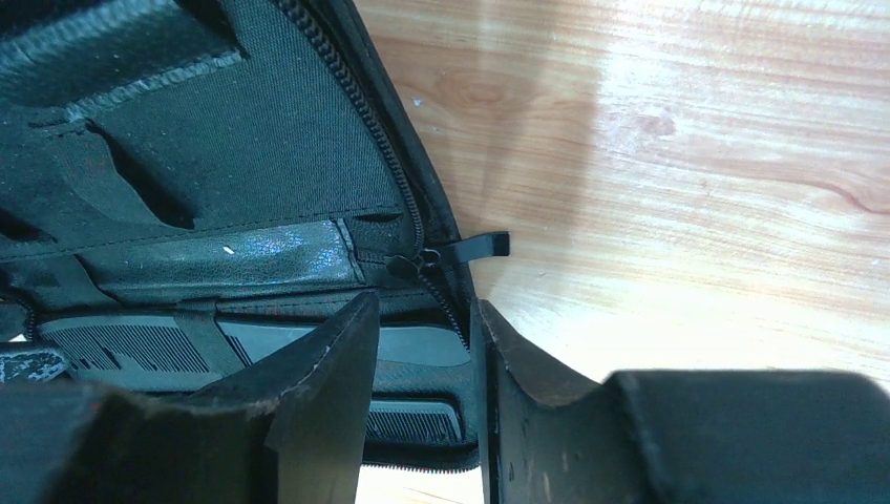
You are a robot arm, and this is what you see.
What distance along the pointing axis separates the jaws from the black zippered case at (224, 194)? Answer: ~0.019 m
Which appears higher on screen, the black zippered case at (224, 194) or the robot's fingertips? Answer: The black zippered case at (224, 194)
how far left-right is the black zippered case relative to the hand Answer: Left: 0.060 m
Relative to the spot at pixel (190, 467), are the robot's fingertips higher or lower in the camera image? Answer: Higher
